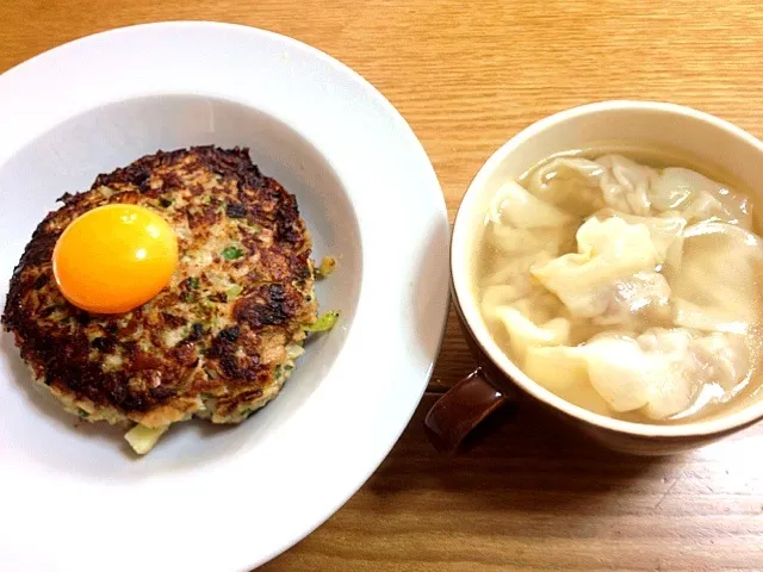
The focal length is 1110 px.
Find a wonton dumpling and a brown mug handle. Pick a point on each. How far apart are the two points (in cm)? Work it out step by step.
Wonton dumpling: at (644, 368), depth ≈ 33.4 cm
Brown mug handle: at (463, 410), depth ≈ 33.2 cm
Gap across the image ≈ 5.6 cm
Depth gap = 33.4 - 33.2 = 0.2 cm
Distance = sqrt(gap across the image^2 + depth gap^2) = sqrt(5.6^2 + 0.2^2) = 5.6 cm
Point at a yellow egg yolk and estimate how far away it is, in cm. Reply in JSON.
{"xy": [115, 259], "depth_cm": 38.6}
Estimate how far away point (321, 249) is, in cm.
44.3
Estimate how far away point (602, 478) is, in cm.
37.2
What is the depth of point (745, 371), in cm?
33.8
